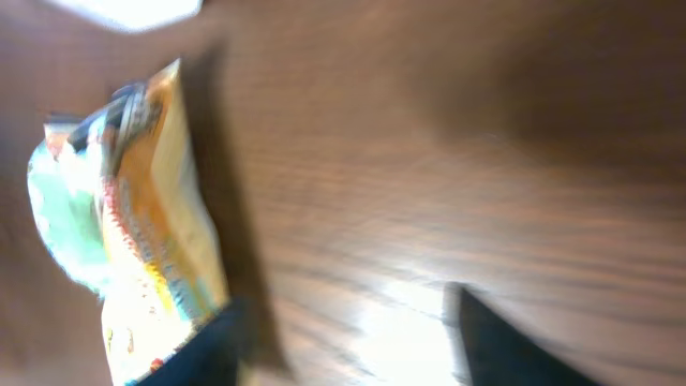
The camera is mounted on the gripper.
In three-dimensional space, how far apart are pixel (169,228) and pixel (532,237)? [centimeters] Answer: 18
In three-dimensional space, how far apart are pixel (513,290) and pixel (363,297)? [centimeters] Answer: 7
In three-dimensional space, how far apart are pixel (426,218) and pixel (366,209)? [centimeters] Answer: 3
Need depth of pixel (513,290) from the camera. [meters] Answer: 0.14
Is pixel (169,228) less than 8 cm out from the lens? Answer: nope
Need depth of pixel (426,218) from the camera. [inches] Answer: 6
